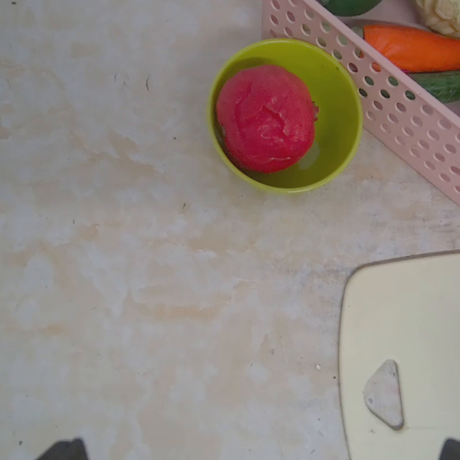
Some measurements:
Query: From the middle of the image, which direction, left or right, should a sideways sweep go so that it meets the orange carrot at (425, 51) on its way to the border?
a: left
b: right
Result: b
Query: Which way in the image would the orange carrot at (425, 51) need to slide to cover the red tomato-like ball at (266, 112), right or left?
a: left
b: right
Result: a
